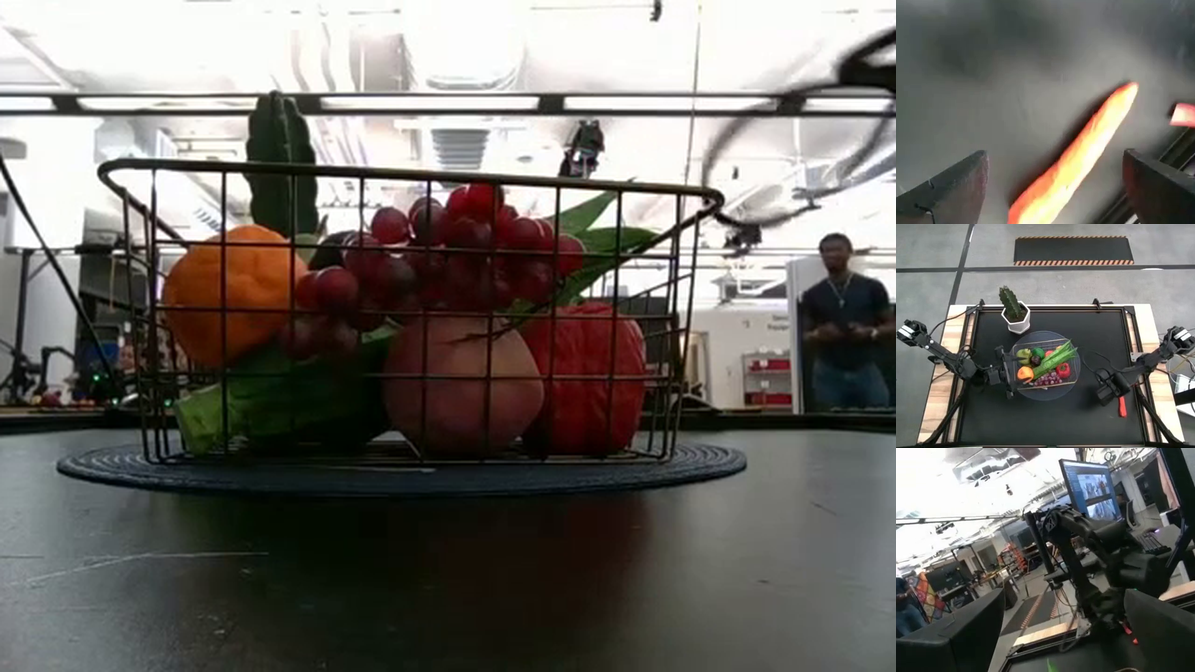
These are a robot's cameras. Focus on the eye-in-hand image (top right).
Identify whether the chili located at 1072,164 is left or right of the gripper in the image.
right
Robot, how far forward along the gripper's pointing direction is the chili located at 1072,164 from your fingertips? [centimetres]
5.6cm more.
